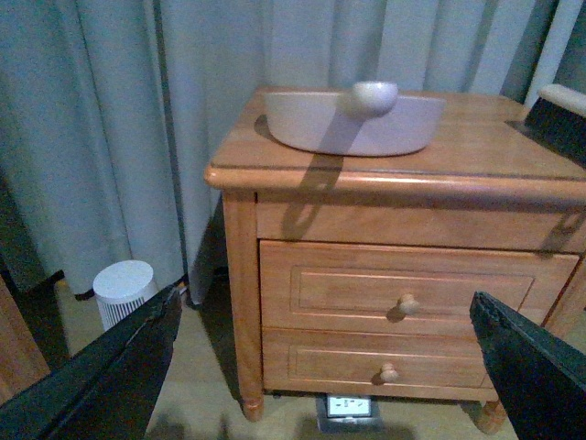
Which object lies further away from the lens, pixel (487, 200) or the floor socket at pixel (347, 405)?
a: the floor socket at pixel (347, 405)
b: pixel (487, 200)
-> a
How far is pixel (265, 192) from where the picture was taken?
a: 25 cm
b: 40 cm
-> b
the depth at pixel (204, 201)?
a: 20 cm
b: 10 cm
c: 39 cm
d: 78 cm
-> d
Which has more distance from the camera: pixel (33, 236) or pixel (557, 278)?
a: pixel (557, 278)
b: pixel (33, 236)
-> b
